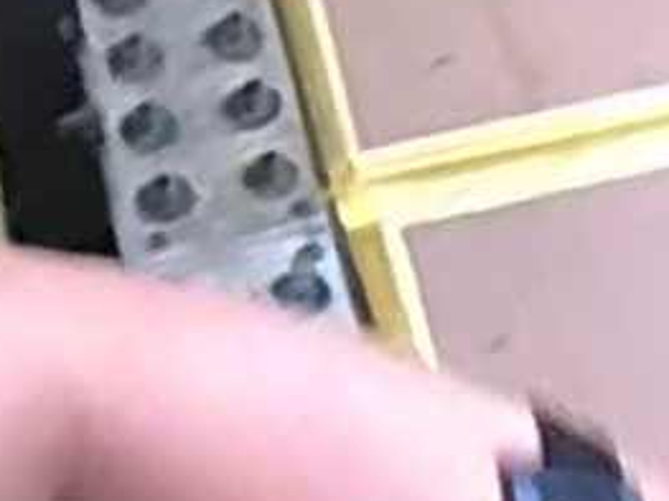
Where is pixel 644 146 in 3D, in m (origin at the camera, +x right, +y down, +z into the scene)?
(0.123, -0.042, 0.757)

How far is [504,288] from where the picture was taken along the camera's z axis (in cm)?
71.9

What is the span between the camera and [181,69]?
0.794m

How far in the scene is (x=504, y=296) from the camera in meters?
0.718

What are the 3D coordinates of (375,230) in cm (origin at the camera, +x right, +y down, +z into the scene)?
(1.6, -0.8, 74.8)

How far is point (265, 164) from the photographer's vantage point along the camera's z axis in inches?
30.30

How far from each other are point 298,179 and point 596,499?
0.362 metres

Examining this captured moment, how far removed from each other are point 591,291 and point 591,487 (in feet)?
0.973

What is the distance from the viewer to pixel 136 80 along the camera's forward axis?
2.608 feet

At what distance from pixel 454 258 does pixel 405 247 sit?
20mm

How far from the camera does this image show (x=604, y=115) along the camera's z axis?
0.763 m

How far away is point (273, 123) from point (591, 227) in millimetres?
138

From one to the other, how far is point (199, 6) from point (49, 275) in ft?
1.419

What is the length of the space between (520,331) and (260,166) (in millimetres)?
130

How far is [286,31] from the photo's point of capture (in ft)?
2.580

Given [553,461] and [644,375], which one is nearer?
[553,461]

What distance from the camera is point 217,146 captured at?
0.777 meters

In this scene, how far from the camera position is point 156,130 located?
78.4 centimetres

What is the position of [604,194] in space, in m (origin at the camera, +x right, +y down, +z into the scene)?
(0.104, -0.022, 0.737)
